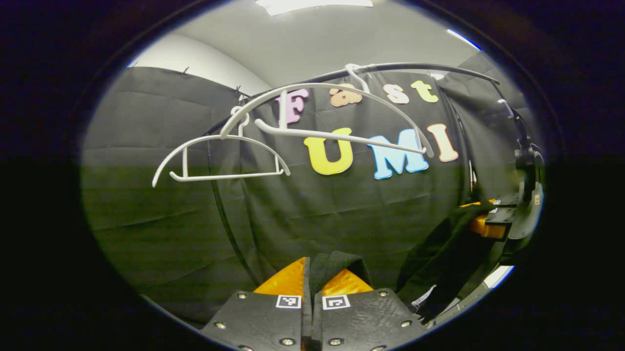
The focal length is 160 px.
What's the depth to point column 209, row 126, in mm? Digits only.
835
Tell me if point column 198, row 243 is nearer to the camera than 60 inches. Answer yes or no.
Yes.
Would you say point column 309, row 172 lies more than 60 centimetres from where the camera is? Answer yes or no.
Yes.
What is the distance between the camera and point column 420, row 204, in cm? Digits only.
73.1
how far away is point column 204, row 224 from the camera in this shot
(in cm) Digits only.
68.9
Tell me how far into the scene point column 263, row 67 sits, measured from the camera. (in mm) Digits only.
1915
